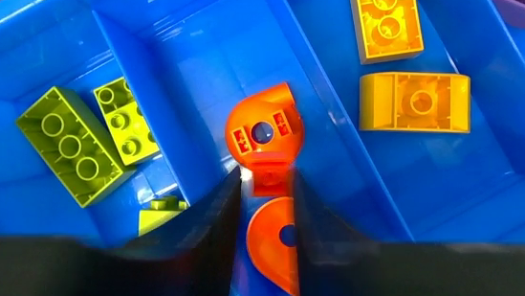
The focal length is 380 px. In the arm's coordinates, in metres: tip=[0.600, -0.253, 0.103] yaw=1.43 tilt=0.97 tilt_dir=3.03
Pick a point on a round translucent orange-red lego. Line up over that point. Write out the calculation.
Round translucent orange-red lego: at (274, 259)
Going straight down, the gripper lands at: (276, 168)
Offset right in the picture ~ 0.000 m
Offset up in the picture ~ -0.050 m
Picture right, in the arm's axes = (cos(yaw), sin(yaw)) = (cos(1.43), sin(1.43)) = (0.140, 0.990)
Picture up, in the arm's axes = (-sin(yaw), cos(yaw)) = (-0.990, 0.140)
Move = offset right * picture right + offset up * picture up = 0.000 * (0.140, 0.990) + (-0.050) * (-0.990, 0.140) = (0.050, -0.007) m
Goal = tip + move = (0.600, -0.253) + (0.050, -0.007) = (0.650, -0.260) m
Length of the move = sqrt(0.050**2 + (-0.007)**2) = 0.050 m
Lined up already (within 0.02 m)? 0.050 >= 0.02, so no
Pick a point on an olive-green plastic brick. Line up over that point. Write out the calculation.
Olive-green plastic brick: at (59, 125)
Going straight down, the gripper lands at: (276, 168)
Offset right in the picture ~ -0.124 m
Offset up in the picture ~ 0.023 m
Picture right, in the arm's axes = (cos(yaw), sin(yaw)) = (cos(1.43), sin(1.43)) = (0.140, 0.990)
Picture up, in the arm's axes = (-sin(yaw), cos(yaw)) = (-0.990, 0.140)
Move = offset right * picture right + offset up * picture up = -0.124 * (0.140, 0.990) + 0.023 * (-0.990, 0.140) = (-0.040, -0.120) m
Goal = tip + move = (0.600, -0.253) + (-0.040, -0.120) = (0.560, -0.373) m
Length of the move = sqrt((-0.040)**2 + (-0.120)**2) = 0.126 m
Lined up already (within 0.02 m)? 0.126 >= 0.02, so no
